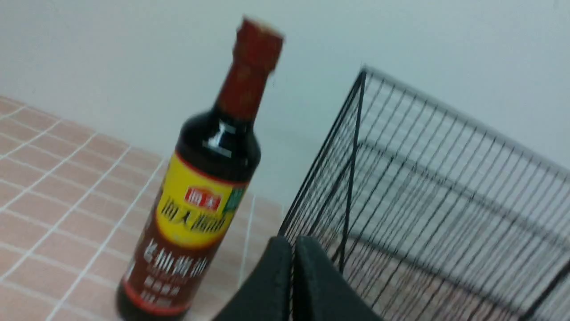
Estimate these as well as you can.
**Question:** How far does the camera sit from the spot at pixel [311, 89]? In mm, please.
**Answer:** 565 millimeters

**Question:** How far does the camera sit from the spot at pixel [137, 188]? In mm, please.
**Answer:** 504 millimeters

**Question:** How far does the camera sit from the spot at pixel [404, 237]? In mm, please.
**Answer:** 676 millimeters

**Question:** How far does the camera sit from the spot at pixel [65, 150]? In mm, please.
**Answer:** 502 millimeters

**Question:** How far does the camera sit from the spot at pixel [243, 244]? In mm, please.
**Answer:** 510 millimeters

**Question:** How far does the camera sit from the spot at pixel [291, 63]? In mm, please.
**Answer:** 548 millimeters

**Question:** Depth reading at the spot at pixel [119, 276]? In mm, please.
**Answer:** 372 millimeters

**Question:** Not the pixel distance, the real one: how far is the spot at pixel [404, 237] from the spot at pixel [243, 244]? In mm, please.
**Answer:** 302 millimeters

